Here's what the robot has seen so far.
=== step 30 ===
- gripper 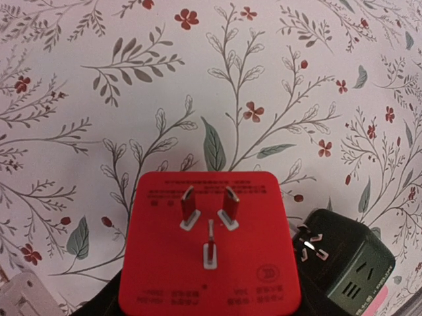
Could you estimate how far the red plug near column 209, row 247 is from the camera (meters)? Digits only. 0.070
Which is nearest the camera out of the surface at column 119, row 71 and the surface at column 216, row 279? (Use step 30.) surface at column 216, row 279
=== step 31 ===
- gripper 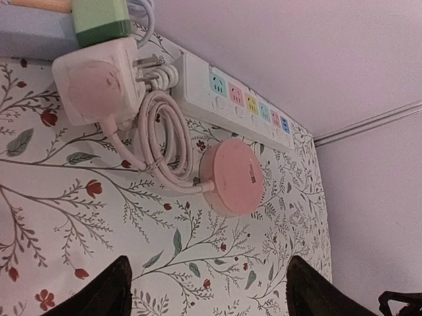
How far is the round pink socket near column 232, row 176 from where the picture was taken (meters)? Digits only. 0.272
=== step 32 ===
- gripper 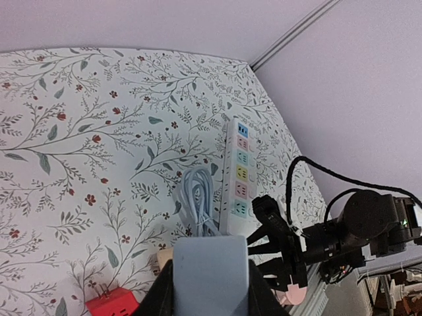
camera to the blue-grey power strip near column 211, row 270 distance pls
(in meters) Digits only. 0.072
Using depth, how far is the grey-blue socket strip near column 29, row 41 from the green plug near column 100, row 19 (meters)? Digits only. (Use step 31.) 0.065
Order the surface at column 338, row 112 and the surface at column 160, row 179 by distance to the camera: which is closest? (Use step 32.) surface at column 160, row 179
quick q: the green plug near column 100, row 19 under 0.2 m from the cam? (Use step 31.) Yes.
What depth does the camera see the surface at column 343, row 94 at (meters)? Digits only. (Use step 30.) 0.155
